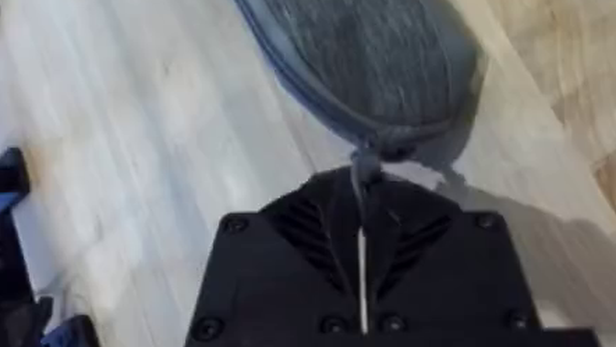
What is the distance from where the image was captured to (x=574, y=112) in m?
0.220

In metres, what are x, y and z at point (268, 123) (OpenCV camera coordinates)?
(-0.024, -0.032, 0.324)

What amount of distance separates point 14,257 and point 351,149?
86.69 inches

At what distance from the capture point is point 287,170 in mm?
316

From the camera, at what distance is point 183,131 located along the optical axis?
1.210 ft

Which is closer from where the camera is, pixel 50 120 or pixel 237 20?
pixel 237 20

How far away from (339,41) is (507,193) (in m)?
0.110

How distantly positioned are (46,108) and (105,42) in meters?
0.096

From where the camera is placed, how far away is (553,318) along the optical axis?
0.752 feet

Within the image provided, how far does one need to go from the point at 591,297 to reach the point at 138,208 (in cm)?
31.1

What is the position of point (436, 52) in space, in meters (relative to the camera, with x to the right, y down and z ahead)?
(0.059, -0.055, 0.225)

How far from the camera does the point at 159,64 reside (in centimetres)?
38.2

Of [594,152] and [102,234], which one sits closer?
[594,152]

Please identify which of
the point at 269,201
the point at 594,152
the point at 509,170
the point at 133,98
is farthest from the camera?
the point at 133,98

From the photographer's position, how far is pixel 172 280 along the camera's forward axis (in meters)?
0.379

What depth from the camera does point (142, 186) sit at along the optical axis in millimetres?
395

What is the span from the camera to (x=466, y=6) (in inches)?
9.70

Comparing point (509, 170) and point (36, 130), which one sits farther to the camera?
point (36, 130)

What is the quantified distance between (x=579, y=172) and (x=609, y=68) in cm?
4.8

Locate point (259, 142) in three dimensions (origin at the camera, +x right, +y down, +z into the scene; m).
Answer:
(-0.030, -0.020, 0.329)

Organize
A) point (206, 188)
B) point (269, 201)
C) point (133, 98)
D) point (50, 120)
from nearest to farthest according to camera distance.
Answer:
point (269, 201), point (206, 188), point (133, 98), point (50, 120)

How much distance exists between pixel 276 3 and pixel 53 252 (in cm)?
36.0

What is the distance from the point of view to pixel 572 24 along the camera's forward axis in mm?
218
